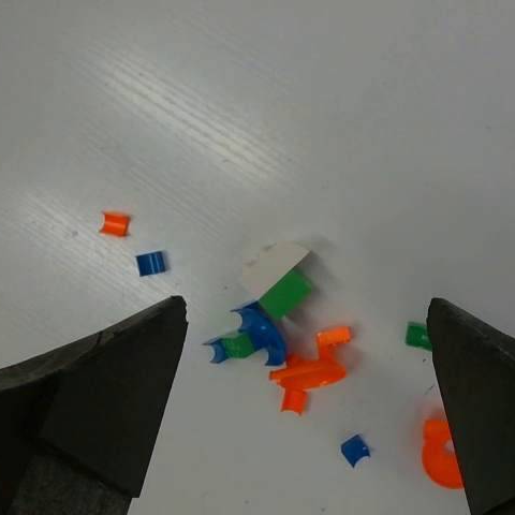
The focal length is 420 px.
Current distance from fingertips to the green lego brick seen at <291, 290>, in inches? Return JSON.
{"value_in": 5.0}
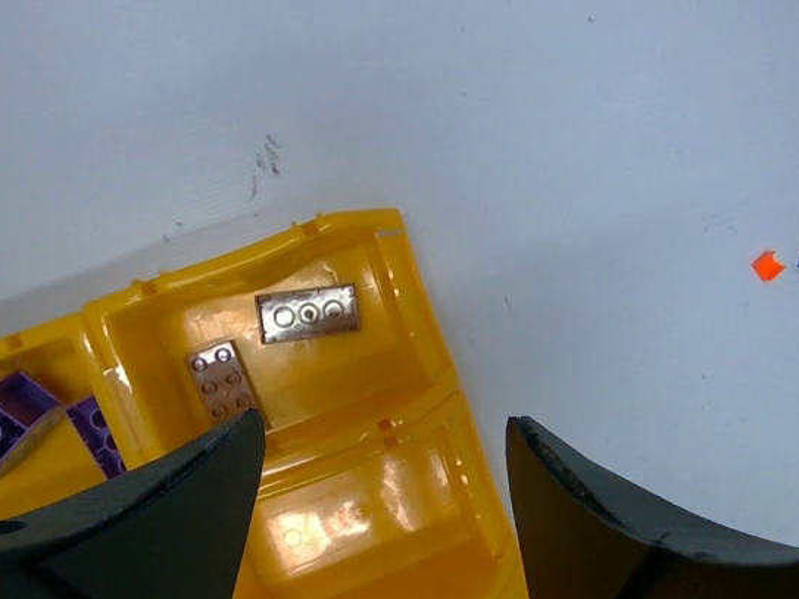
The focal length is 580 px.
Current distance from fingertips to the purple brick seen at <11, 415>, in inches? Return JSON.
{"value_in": 10.7}
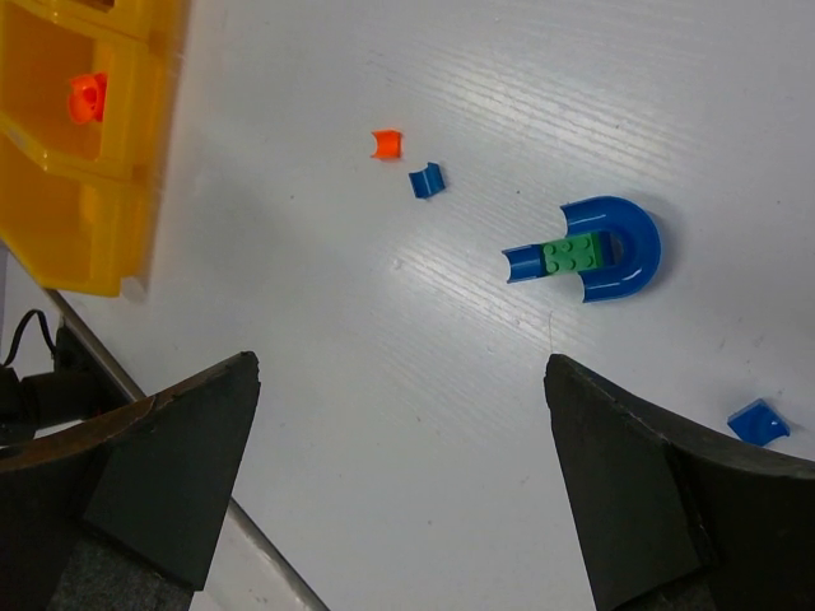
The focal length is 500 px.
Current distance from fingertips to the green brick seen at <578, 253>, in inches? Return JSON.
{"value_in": 4.4}
